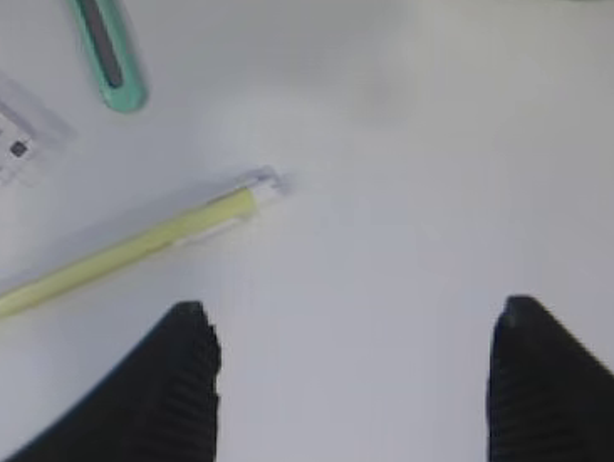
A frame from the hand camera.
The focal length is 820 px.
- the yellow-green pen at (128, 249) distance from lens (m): 0.335
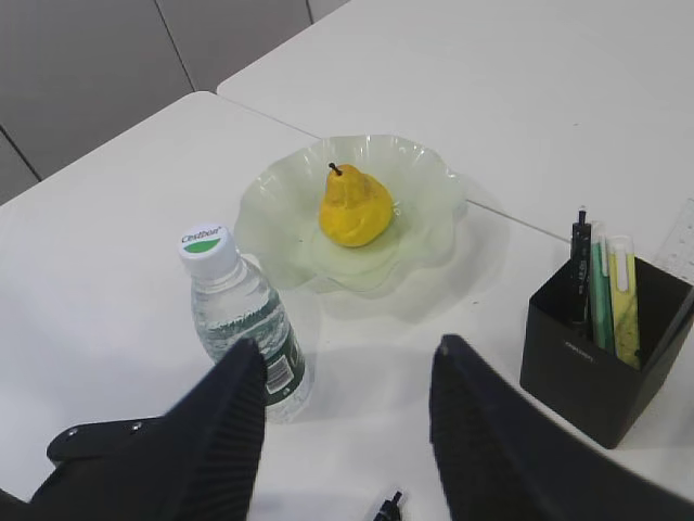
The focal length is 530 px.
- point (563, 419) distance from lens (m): 0.379
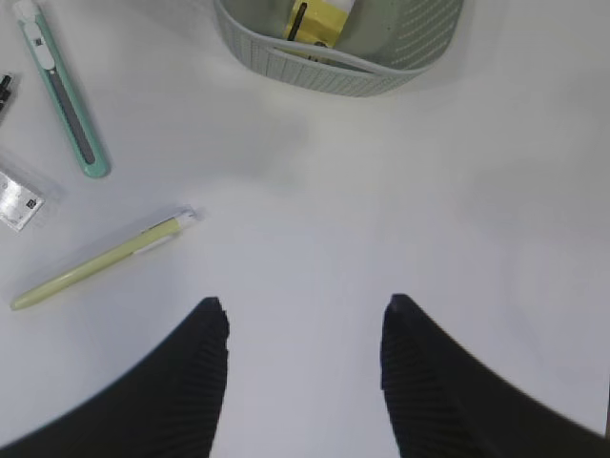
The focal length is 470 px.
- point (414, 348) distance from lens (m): 0.091
